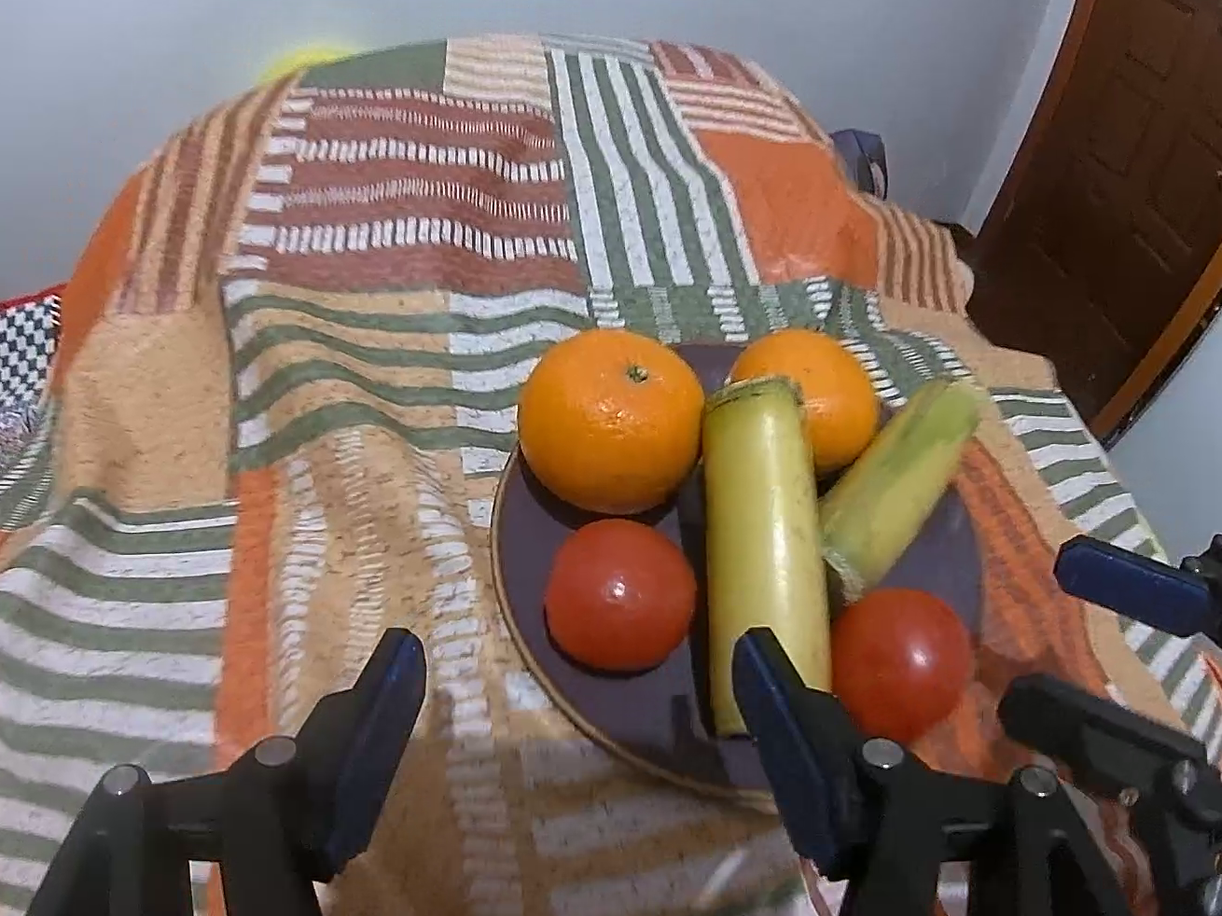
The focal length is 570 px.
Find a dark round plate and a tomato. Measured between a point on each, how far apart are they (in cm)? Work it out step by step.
Dark round plate: pixel (650, 715), depth: about 16.3 cm
Tomato: pixel (618, 594), depth: about 15.7 cm
Gap across the image: about 4.0 cm
Depth gap = 16.3 - 15.7 = 0.6 cm
Straight-line distance = sqrt(gap across the image^2 + depth gap^2) = sqrt(4.0^2 + 0.6^2) = 4.0 cm
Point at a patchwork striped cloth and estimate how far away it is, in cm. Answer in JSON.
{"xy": [312, 308], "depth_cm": 23.7}
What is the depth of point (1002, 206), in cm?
143.8
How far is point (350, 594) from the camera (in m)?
0.191
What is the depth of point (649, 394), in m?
0.182
